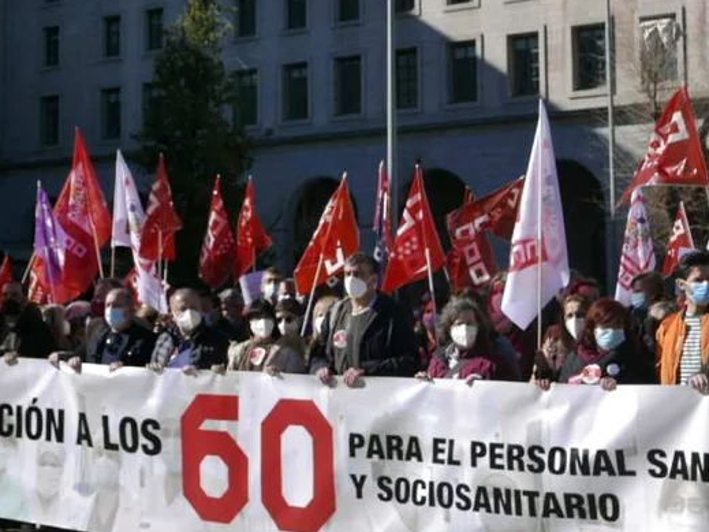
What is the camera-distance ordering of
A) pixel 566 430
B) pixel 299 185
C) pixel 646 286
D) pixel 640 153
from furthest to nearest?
pixel 299 185, pixel 640 153, pixel 646 286, pixel 566 430

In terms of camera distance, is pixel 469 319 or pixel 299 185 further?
pixel 299 185

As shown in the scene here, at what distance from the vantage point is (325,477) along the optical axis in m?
8.58

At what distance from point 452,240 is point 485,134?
2492 cm

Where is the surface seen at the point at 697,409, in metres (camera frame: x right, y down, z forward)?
(1.83, 0.76, 7.34)

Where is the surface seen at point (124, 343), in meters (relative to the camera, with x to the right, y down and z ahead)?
(-1.75, 0.59, 10.38)

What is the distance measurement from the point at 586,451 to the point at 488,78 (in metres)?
35.1

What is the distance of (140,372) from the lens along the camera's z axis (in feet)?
31.0

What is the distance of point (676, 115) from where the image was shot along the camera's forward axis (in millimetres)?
13360

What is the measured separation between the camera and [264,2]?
154 feet

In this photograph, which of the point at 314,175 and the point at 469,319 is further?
the point at 314,175

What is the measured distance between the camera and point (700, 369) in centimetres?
862

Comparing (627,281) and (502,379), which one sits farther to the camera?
(627,281)

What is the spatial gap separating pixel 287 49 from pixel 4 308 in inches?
1412

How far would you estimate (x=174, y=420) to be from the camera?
9250 millimetres

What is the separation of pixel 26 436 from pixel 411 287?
33.7m

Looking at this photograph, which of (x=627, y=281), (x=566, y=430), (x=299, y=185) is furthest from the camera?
(x=299, y=185)

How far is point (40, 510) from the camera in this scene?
388 inches

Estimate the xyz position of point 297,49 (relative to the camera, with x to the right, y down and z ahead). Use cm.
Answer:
(-196, -737, 4597)

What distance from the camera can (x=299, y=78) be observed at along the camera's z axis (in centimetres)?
4631

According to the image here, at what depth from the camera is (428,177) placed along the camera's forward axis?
44.3m

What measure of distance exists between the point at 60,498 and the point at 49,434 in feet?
1.53

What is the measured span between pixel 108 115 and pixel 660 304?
1675 inches
